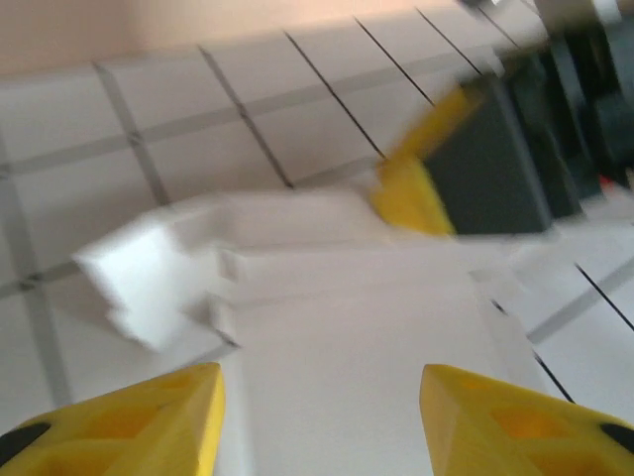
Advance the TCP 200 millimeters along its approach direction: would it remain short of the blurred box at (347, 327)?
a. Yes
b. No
b
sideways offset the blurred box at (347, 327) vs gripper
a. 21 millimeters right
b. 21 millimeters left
a
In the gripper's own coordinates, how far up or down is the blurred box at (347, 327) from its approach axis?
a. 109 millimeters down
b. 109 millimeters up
a
